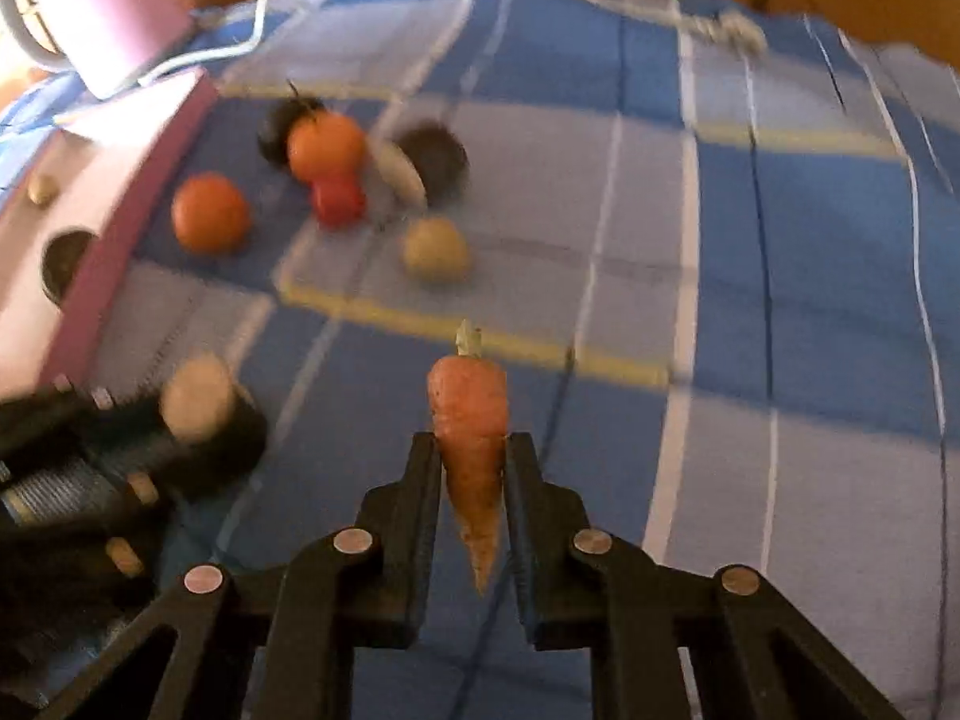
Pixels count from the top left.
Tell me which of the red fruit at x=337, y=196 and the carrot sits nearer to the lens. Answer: carrot
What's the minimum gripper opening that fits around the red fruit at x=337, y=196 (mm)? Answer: 24
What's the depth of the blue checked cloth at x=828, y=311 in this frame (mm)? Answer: 167
